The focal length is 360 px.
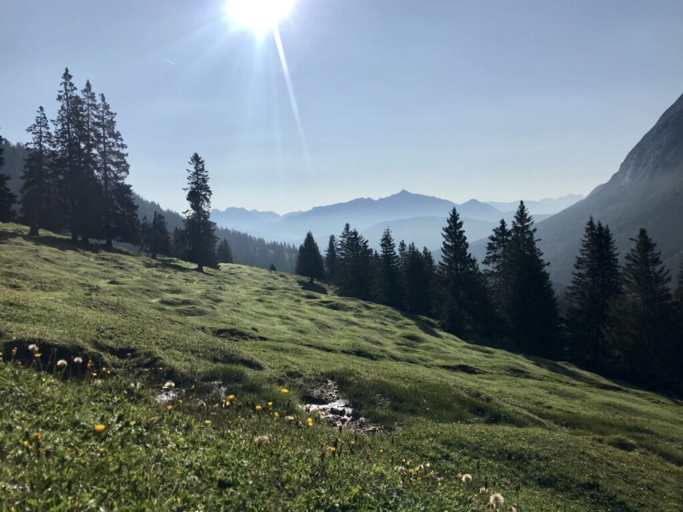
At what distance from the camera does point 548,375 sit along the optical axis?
37344 mm

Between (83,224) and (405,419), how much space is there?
170 ft

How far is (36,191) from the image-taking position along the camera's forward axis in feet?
160

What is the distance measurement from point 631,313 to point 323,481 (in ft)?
174

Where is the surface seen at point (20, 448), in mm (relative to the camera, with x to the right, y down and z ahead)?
(-4978, 2983, 5617)

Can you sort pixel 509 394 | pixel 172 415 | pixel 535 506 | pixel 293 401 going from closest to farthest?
pixel 172 415
pixel 535 506
pixel 293 401
pixel 509 394

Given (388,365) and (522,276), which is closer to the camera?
(388,365)

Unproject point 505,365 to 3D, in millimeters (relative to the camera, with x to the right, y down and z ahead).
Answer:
(16959, 11363, 37531)

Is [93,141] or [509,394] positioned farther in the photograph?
[93,141]

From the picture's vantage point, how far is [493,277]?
65.4m

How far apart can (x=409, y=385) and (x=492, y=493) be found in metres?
10.5

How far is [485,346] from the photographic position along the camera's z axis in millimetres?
52000

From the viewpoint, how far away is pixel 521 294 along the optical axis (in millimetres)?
56438

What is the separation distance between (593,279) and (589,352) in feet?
35.6

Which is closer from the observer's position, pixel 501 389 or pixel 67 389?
pixel 67 389

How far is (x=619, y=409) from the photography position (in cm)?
2750

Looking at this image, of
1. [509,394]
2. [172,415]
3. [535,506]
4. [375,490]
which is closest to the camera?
[375,490]

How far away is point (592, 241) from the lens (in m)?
53.7

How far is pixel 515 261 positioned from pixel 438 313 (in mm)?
15724

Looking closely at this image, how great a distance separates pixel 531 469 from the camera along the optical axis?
13.4 m

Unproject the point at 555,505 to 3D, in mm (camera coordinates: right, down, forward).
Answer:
(6708, 7793, 11336)

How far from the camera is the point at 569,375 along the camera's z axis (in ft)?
132

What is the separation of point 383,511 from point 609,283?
61.0 m
